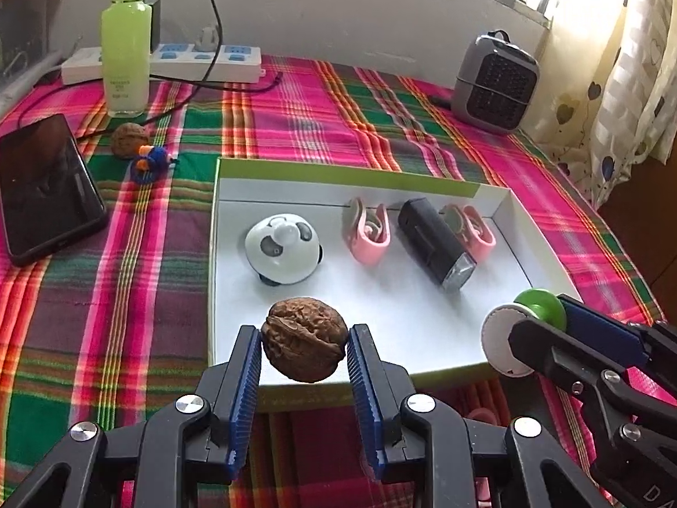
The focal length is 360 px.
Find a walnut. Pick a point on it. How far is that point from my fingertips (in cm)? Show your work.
Where the fingertips would meet: pixel (302, 338), depth ≈ 13.1 cm
Walnut: pixel (304, 333), depth ≈ 11.0 cm
Forward = object depth - fingertip depth = 11.0 - 13.1 = -2.1 cm
Right of the fingertips ≈ 0.1 cm
Down from the fingertips ≈ -0.7 cm
Distance = √(forward² + right² + down²) = √((-2.1)² + 0.1² + (-0.7)²) = 2.2 cm
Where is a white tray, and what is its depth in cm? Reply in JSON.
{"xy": [423, 327], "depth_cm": 19.8}
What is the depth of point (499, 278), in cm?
23.9
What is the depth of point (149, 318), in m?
0.170
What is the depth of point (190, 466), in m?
0.064
